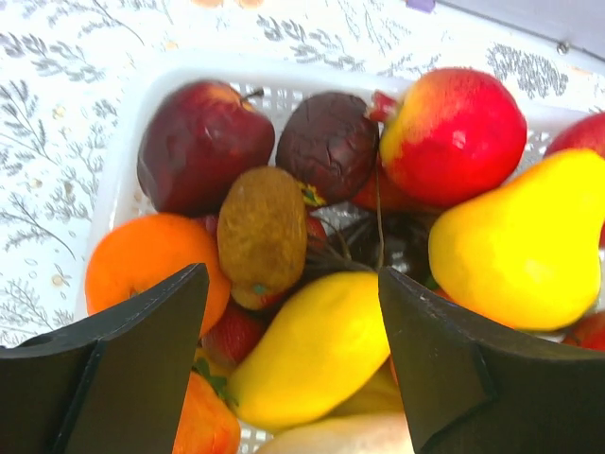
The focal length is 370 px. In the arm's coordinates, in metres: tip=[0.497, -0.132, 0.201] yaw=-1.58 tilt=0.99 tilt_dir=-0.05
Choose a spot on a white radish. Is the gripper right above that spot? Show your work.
White radish: pixel (379, 432)
Spot straight below the gripper: (288, 274)
Error right in the picture ~ 0.047 m
Error up in the picture ~ -0.080 m
Picture right, in the arm's axes = (cos(yaw), sin(yaw)) = (cos(-1.58), sin(-1.58)) = (-0.009, -1.000)
Picture up, in the arm's axes = (-sin(yaw), cos(yaw)) = (1.000, -0.009)
Move = error right * picture right + error up * picture up = 0.047 * (-0.009, -1.000) + (-0.080) * (1.000, -0.009) = (-0.080, -0.046) m
Goal = tip + move = (0.497, -0.132) + (-0.080, -0.046) = (0.417, -0.178) m
Length of the move = sqrt((-0.080)**2 + (-0.046)**2) = 0.092 m
Lined up (within 0.02 m)? 0.092 >= 0.02, so no
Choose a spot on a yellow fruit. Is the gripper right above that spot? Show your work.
Yellow fruit: pixel (324, 344)
Spot straight below the gripper: (288, 274)
Error right in the picture ~ 0.019 m
Error up in the picture ~ -0.036 m
Picture right, in the arm's axes = (cos(yaw), sin(yaw)) = (cos(-1.58), sin(-1.58)) = (-0.009, -1.000)
Picture up, in the arm's axes = (-sin(yaw), cos(yaw)) = (1.000, -0.009)
Move = error right * picture right + error up * picture up = 0.019 * (-0.009, -1.000) + (-0.036) * (1.000, -0.009) = (-0.036, -0.019) m
Goal = tip + move = (0.497, -0.132) + (-0.036, -0.019) = (0.461, -0.151) m
Length of the move = sqrt((-0.036)**2 + (-0.019)**2) = 0.041 m
Lined up (within 0.02 m)? 0.041 >= 0.02, so no
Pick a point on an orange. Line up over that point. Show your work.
Orange: pixel (144, 251)
Spot straight below the gripper: (288, 274)
Error right in the picture ~ -0.070 m
Error up in the picture ~ 0.011 m
Picture right, in the arm's axes = (cos(yaw), sin(yaw)) = (cos(-1.58), sin(-1.58)) = (-0.009, -1.000)
Picture up, in the arm's axes = (-sin(yaw), cos(yaw)) = (1.000, -0.009)
Move = error right * picture right + error up * picture up = -0.070 * (-0.009, -1.000) + 0.011 * (1.000, -0.009) = (0.012, 0.070) m
Goal = tip + move = (0.497, -0.132) + (0.012, 0.070) = (0.509, -0.062) m
Length of the move = sqrt(0.012**2 + 0.070**2) = 0.071 m
Lined up already (within 0.02 m)? 0.071 >= 0.02, so no
